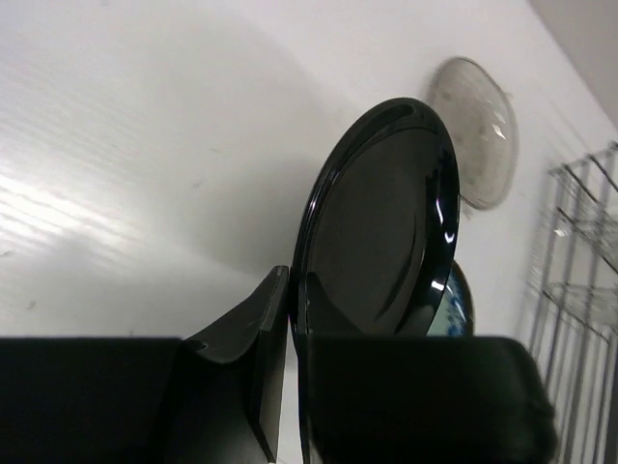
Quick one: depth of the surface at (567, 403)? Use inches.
19.3 inches
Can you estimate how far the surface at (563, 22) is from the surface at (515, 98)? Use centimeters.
14.6 centimeters
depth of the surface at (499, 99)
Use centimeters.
43.4 centimeters
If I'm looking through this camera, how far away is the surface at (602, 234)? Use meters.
0.570 meters
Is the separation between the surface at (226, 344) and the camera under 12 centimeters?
yes
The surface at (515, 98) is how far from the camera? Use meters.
0.457 meters
